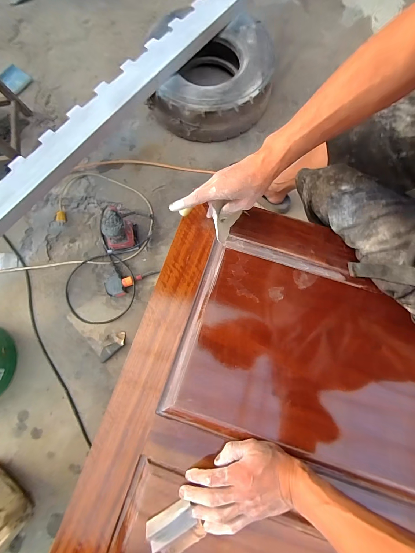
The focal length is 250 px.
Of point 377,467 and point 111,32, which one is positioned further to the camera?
point 111,32

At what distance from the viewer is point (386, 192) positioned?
430 millimetres

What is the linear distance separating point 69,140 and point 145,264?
0.450 m

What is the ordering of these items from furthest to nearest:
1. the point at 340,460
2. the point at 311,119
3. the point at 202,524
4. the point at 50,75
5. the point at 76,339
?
the point at 50,75 → the point at 76,339 → the point at 340,460 → the point at 202,524 → the point at 311,119

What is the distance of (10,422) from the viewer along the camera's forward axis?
758mm

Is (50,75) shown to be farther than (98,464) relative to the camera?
Yes

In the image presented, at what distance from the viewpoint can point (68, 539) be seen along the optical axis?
35.8 cm

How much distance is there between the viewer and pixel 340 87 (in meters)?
0.305

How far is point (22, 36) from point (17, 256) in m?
0.989

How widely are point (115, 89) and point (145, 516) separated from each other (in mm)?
1093

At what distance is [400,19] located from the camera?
0.879 ft

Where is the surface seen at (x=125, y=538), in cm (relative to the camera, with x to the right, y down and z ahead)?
(-11.7, 37.5, 35.5)

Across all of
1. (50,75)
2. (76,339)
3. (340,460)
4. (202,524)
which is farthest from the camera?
(50,75)

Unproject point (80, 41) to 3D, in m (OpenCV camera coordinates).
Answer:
(-0.574, -1.066, 1.113)

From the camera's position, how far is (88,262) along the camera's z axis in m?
0.899

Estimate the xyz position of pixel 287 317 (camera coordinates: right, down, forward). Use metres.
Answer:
(0.241, 0.122, 0.737)

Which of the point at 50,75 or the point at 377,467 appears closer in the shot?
the point at 377,467

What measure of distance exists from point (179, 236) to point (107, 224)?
0.433 metres

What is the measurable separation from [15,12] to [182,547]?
6.238ft

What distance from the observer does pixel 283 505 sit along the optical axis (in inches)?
13.59

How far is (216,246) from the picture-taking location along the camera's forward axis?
481mm

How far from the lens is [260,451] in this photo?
36.4 centimetres

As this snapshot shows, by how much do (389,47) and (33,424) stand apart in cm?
113.0
